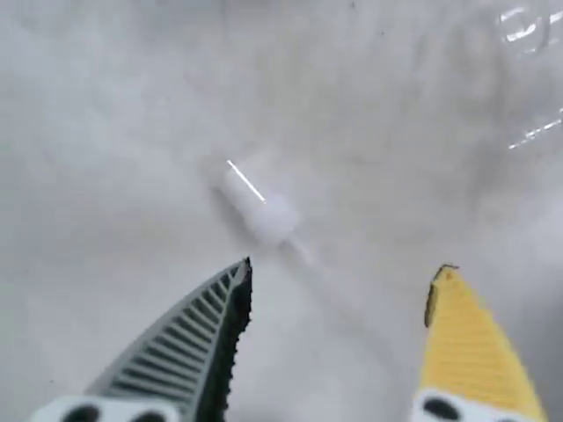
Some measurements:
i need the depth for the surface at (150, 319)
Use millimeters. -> Roughly 199 mm.
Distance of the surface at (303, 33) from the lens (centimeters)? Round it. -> About 18 cm from the camera.
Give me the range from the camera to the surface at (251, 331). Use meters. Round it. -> 0.20 m or so.
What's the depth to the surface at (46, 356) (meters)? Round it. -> It's roughly 0.20 m from the lens.
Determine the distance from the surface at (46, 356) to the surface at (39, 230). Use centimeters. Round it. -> Best guess: 6 cm.
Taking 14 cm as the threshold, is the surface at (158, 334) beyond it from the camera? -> no
